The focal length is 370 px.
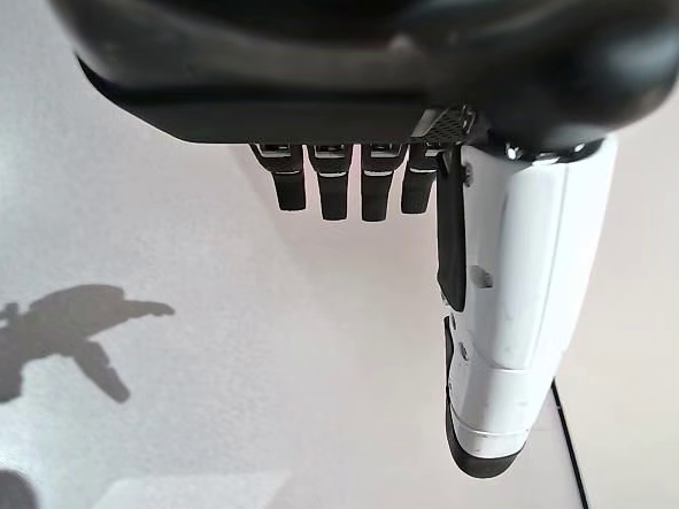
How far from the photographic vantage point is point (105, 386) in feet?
1.868

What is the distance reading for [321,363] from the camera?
845mm

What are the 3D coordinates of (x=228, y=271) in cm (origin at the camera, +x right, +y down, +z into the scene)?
(-22.3, 3.5, 76.9)

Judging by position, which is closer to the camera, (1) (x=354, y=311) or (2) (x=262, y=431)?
(2) (x=262, y=431)

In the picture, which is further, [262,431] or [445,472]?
[445,472]

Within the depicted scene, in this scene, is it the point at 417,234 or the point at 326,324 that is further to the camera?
the point at 417,234

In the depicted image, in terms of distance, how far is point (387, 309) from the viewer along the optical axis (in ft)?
3.471

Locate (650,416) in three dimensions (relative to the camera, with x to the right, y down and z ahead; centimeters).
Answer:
(103.1, 53.7, 120.1)

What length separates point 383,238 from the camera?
1160 mm

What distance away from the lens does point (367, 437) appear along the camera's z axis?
2.800 ft

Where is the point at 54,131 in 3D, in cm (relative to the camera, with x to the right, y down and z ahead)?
(-46.8, -20.3, 63.5)

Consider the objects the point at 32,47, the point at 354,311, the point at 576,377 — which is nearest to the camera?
the point at 32,47

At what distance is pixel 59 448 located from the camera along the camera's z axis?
1.691 ft

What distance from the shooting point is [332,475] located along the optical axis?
2.511 feet

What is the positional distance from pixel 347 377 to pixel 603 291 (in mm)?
1089

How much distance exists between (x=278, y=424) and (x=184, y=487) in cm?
18.4

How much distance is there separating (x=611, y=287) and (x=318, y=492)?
1.251 metres

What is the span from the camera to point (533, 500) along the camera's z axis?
3.917ft

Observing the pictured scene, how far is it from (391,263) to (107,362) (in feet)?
2.519

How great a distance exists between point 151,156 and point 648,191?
5.227 ft

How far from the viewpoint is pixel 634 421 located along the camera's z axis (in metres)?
1.227

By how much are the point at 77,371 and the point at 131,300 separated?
122mm

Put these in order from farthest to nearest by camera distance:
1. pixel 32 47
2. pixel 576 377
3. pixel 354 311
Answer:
1. pixel 576 377
2. pixel 354 311
3. pixel 32 47
